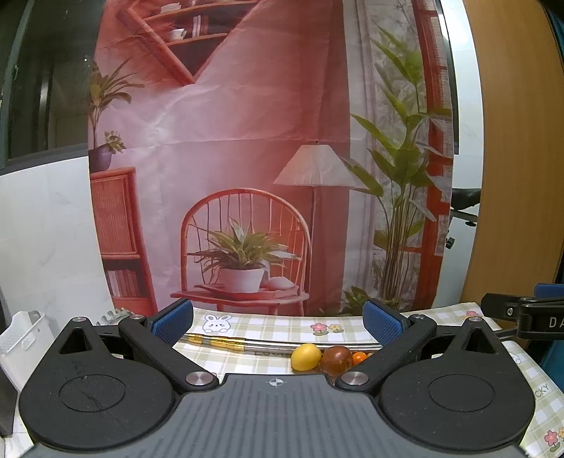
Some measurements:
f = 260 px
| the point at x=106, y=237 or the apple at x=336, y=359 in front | apple at x=336, y=359 |
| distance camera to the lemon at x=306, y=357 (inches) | 18.0 |
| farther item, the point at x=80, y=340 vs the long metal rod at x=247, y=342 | long metal rod at x=247, y=342 |
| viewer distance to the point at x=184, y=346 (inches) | 20.9 |
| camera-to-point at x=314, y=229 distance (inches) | 30.9 |
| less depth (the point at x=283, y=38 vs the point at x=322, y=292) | point at x=283, y=38 |
